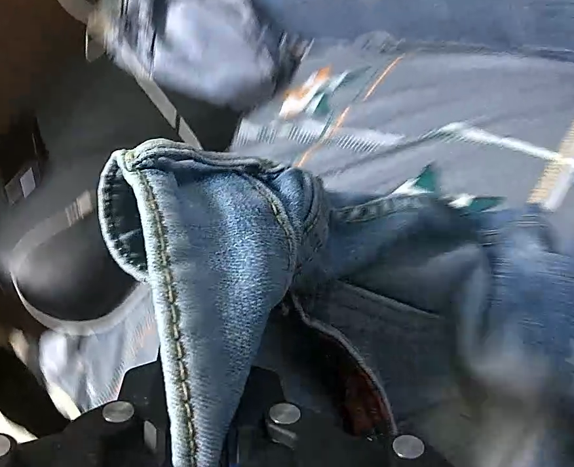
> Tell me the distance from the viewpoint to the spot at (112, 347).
around 37.8 cm
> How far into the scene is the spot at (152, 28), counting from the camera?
around 41.8 cm
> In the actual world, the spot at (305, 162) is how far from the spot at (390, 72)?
around 13.5 cm
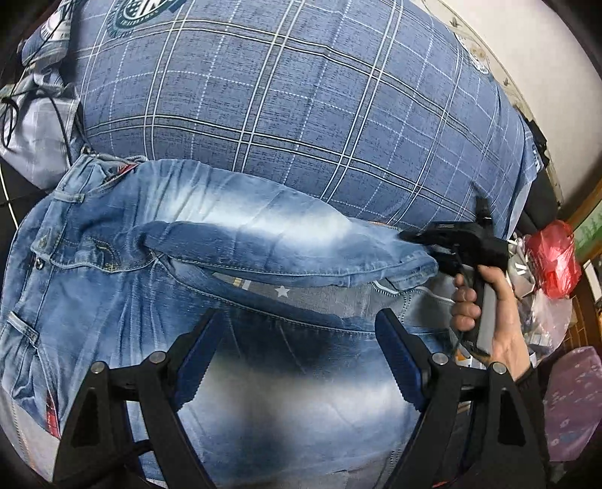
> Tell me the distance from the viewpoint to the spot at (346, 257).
around 29.7 cm
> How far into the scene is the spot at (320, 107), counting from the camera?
around 28.6 cm
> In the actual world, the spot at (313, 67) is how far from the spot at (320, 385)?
around 38.7 cm
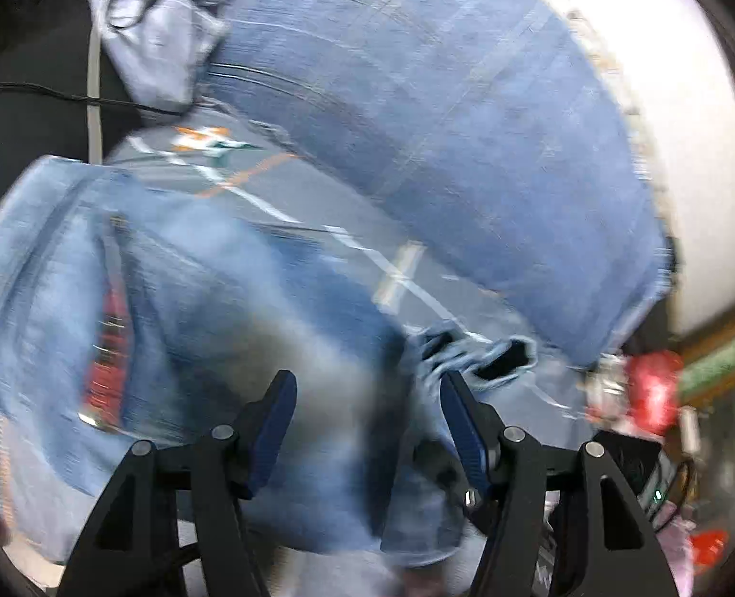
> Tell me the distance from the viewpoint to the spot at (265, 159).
around 31.1 cm
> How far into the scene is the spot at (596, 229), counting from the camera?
around 41.4 cm
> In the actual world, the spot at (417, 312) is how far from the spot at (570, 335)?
around 49.1 cm
